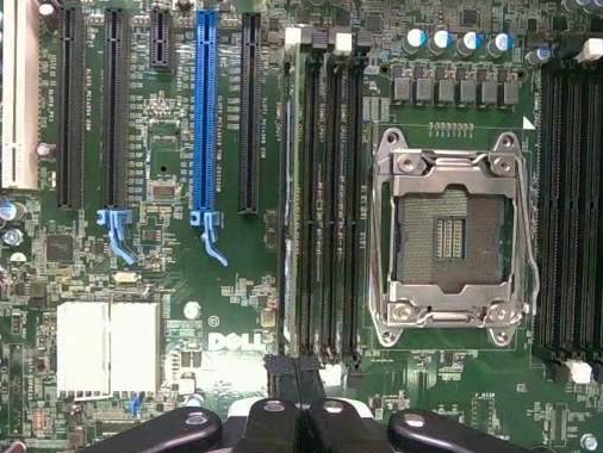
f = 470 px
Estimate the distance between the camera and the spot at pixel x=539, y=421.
9.4 inches
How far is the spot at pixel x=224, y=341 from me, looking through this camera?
8.7 inches
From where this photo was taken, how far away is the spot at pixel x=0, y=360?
8.3 inches
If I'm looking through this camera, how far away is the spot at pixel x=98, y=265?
8.4 inches
